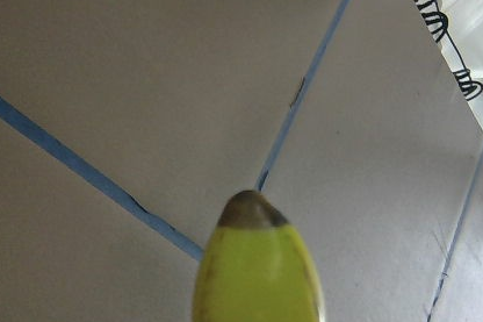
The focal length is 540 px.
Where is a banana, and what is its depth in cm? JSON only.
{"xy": [257, 313], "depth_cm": 12.6}
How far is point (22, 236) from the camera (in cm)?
33.5
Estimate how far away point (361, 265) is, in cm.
59.9
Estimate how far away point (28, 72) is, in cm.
33.2
